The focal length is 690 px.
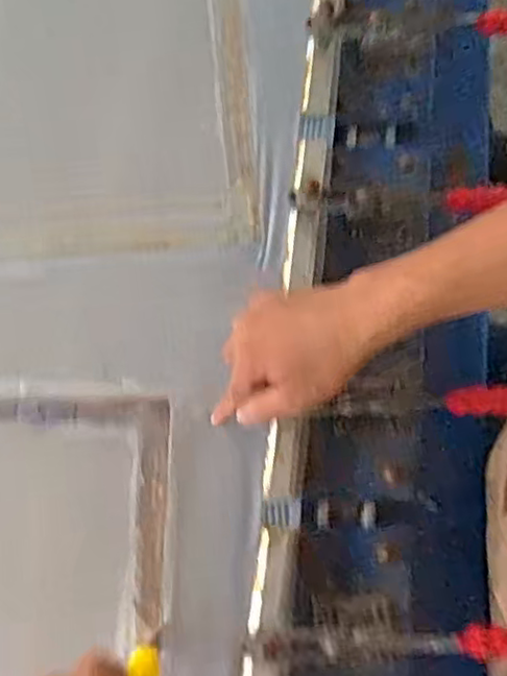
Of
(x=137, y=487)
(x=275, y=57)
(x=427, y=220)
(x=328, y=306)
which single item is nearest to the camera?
(x=328, y=306)

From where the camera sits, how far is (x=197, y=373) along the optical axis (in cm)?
56.7

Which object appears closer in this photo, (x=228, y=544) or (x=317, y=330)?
(x=317, y=330)

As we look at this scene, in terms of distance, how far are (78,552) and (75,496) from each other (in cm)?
5.3

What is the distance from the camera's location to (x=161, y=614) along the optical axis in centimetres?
51.6

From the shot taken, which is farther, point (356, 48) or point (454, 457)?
point (356, 48)

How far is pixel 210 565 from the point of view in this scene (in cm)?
53.7

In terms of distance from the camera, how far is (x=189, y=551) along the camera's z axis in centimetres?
53.7

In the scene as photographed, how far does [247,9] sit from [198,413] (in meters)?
0.894

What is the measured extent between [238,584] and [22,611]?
0.226 metres

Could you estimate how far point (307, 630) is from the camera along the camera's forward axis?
19.27 inches

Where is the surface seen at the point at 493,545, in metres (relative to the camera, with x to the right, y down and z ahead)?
(0.186, 0.161, 0.562)

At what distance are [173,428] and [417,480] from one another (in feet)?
0.657

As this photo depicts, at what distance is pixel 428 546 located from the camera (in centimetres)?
56.4

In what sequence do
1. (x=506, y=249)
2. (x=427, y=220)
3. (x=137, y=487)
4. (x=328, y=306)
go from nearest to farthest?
1. (x=506, y=249)
2. (x=328, y=306)
3. (x=137, y=487)
4. (x=427, y=220)

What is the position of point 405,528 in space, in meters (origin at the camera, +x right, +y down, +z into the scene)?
(0.119, 0.150, 0.564)

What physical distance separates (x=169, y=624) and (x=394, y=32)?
0.552 meters

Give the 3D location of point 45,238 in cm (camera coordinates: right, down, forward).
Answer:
(-17.9, -8.6, 57.3)

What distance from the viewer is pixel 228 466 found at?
0.556m

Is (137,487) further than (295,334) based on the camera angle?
Yes

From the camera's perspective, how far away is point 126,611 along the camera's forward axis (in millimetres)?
518

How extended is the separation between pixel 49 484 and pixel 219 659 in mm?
230

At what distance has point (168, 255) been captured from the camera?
603mm
